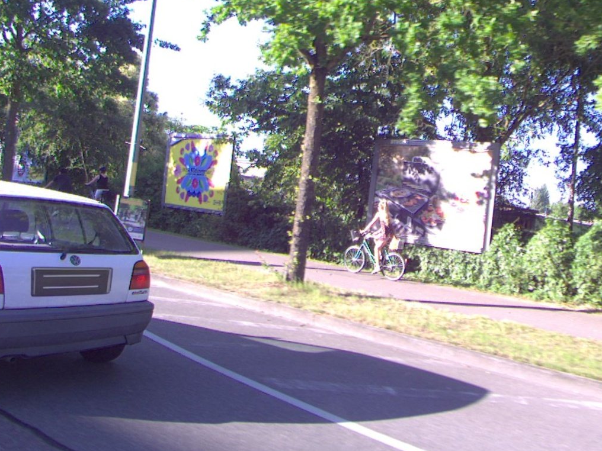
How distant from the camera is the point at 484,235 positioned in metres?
14.9

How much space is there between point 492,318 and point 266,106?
39.7 feet

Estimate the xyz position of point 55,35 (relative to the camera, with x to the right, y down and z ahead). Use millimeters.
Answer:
(-6790, -5136, 17359)

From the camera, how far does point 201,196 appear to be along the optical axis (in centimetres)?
2260

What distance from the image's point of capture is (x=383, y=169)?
1709cm

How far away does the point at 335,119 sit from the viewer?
674 inches

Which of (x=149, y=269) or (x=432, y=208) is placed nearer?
(x=149, y=269)

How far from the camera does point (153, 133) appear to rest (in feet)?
108

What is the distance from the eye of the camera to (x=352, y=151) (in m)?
20.1

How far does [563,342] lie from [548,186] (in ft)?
27.3

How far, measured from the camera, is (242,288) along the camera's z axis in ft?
33.1

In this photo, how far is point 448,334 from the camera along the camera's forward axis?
783 cm

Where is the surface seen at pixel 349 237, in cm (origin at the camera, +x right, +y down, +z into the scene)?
(150, 34, 1770)

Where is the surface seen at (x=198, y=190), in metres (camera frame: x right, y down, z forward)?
(-3.79, -1.29, 22.69)

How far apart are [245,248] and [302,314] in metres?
9.66

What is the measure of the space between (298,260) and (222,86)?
9836 millimetres

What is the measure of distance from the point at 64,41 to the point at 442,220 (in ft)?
37.7

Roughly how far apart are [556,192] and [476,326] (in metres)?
8.35

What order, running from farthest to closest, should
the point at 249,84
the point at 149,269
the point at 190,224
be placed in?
1. the point at 190,224
2. the point at 249,84
3. the point at 149,269

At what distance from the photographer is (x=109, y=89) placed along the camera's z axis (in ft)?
61.0

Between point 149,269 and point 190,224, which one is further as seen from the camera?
point 190,224

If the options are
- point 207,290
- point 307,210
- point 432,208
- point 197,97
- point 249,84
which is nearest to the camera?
point 207,290
